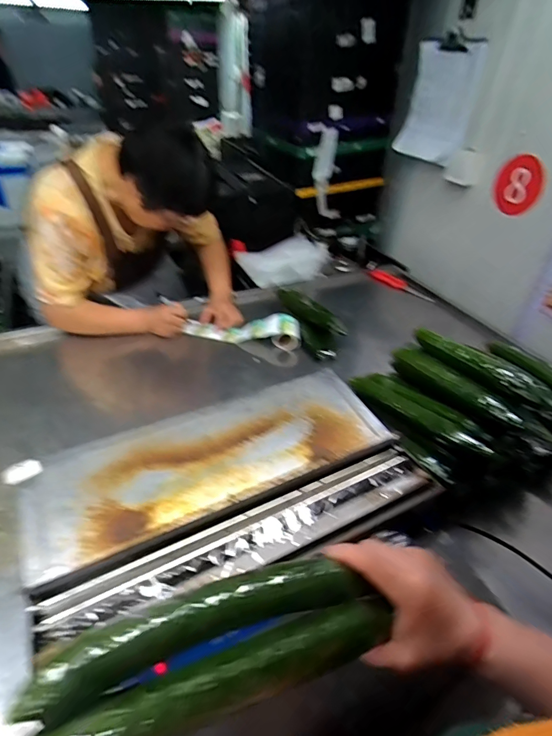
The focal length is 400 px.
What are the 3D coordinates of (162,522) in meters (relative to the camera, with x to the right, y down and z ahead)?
(-0.133, 0.181, 0.470)

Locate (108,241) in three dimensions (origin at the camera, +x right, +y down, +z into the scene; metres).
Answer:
(-0.421, -0.318, 1.005)

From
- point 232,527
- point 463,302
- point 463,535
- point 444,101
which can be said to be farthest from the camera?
point 463,302

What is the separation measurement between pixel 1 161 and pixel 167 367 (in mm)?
1823

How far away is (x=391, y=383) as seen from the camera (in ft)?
2.441

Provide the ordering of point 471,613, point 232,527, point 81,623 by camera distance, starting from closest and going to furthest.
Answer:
point 471,613 < point 81,623 < point 232,527

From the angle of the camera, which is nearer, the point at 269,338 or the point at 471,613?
the point at 471,613

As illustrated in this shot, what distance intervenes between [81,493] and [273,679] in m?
0.330

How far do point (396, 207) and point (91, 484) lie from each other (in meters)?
1.385

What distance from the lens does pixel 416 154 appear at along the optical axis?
1.211 m

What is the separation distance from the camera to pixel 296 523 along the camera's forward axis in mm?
477

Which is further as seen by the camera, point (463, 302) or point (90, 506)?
point (463, 302)

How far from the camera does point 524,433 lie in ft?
1.906

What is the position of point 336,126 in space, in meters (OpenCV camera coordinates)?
(0.215, -0.857, 1.421)

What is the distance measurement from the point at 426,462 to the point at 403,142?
3.490ft

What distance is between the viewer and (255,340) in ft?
3.455

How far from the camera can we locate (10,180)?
6.435 feet

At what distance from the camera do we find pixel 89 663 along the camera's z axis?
249mm

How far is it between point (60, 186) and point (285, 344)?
61.0 cm

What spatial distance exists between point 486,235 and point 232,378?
82.4cm

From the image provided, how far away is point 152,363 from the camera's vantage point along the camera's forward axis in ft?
3.458

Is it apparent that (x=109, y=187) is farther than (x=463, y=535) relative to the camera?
Yes

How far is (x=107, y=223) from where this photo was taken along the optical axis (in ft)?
3.148
